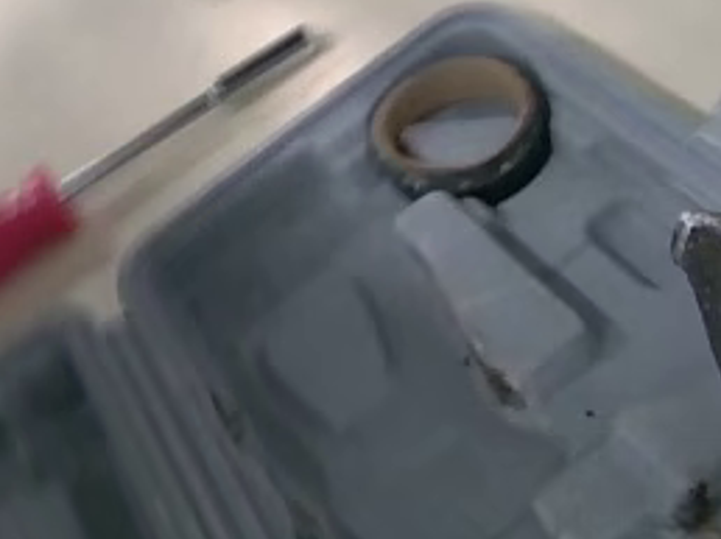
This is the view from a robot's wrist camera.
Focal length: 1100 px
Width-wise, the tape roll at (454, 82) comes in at 4.2 cm.
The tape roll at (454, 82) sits 26.7 cm from the camera.
